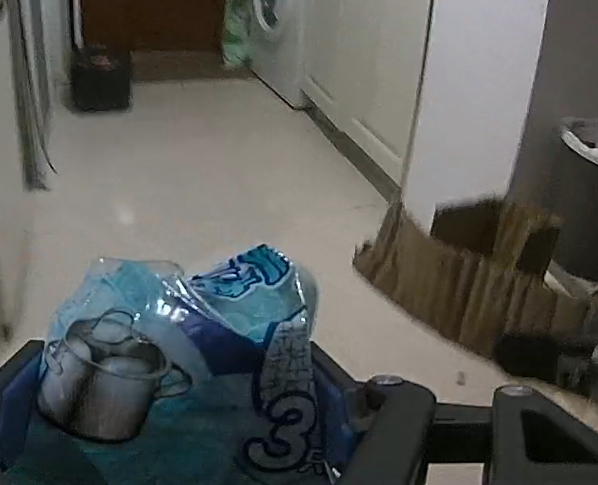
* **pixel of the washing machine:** (x=281, y=2)
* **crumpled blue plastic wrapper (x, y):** (x=186, y=344)
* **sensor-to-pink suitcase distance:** not visible
